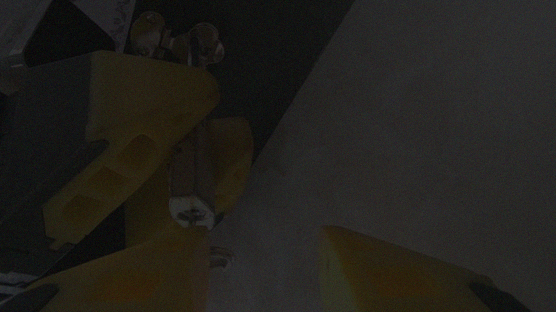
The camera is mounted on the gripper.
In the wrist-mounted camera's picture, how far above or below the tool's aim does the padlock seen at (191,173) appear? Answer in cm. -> 0.6 cm up in the tool frame.
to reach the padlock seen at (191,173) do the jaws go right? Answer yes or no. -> No.
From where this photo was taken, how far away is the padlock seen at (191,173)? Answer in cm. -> Estimated at 11.0 cm.
